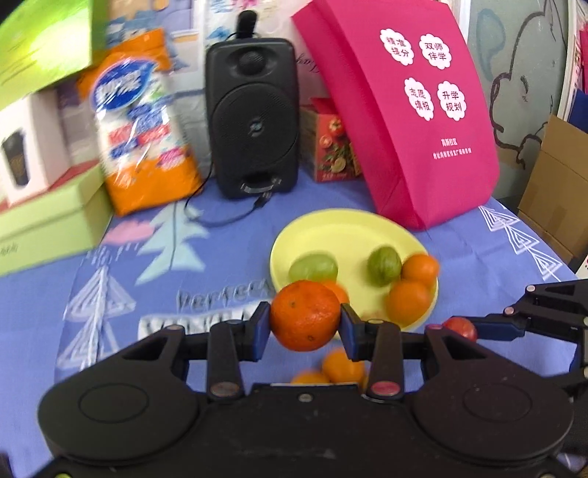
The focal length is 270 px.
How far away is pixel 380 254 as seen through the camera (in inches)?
10.77

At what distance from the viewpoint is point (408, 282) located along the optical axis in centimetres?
24.4

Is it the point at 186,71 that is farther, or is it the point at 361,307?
the point at 186,71

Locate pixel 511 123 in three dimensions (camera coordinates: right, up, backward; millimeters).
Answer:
(723, 414, -675)

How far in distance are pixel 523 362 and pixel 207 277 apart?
13.58 inches

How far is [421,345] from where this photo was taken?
0.092 m

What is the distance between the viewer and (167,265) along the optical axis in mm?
285

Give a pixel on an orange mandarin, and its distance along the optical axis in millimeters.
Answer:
(304, 315), 132 millimeters

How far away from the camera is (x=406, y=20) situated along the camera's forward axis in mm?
329

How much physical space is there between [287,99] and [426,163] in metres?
0.204

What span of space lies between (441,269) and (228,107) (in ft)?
1.095

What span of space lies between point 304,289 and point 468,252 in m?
0.292

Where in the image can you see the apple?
[459, 328]

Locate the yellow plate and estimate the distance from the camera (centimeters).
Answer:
[341, 228], 34.8 centimeters

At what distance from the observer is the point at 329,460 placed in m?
0.039

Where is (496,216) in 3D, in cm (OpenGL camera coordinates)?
(34.6, 4.8, -40.1)

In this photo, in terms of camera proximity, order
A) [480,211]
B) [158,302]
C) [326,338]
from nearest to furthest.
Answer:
[326,338]
[158,302]
[480,211]

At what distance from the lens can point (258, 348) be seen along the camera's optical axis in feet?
0.350

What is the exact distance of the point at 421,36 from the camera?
1.118 feet

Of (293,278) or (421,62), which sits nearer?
(293,278)
